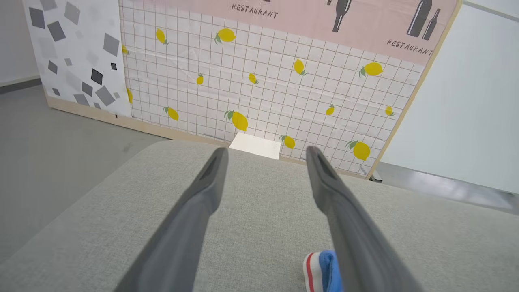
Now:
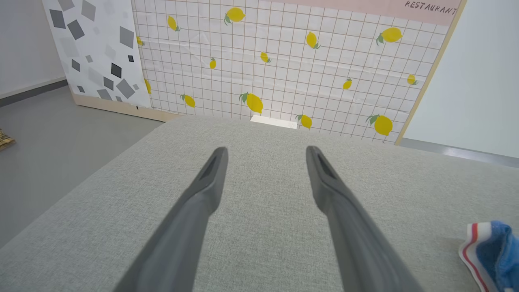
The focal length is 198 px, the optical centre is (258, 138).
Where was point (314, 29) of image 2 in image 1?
[301, 57]
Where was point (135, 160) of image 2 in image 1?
[113, 197]
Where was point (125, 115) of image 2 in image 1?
[102, 123]
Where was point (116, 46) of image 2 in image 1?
[99, 53]
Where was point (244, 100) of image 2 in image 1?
[229, 118]
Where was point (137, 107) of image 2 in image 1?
[116, 115]
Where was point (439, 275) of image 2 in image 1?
out of view
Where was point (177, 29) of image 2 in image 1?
[166, 42]
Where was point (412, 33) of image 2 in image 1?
[392, 69]
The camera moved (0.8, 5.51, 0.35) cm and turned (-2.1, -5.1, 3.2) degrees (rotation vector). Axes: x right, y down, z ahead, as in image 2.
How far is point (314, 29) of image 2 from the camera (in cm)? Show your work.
Match in image 1: (301, 57)
Lens distortion: small
Corrected for the turn = (301, 57) rotated by (2.1, 5.1, -3.2) degrees = (316, 44)
Shift in y = 44 − 29 = 15 px
Pixels from centre = 44 − 138 = -94 px
Depth = (focal length × move down − pixels from centre × move ahead) ÷ shift = (198 × 5.51 − (-94) × 0.35) ÷ 15 = (1090.98 − (-32.9)) ÷ 15 = 1123.88 ÷ 15 = 74.9 cm
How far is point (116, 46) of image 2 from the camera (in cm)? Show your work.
Match in image 1: (99, 53)
Lens distortion: too large to triangulate
Estimated depth ≈ 93.9 cm
